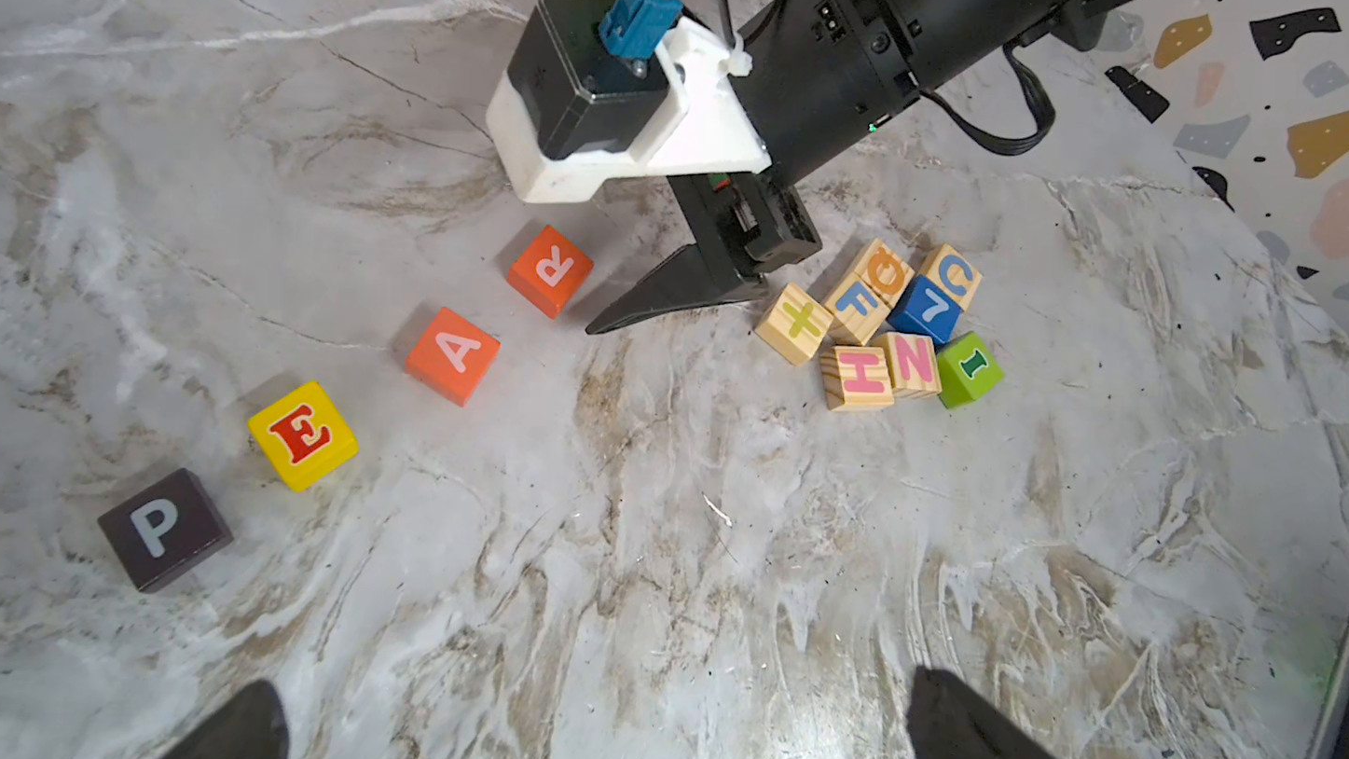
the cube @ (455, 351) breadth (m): 0.03
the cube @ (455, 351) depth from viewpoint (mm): 270
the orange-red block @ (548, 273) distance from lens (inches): 12
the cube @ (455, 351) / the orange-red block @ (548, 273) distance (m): 0.06
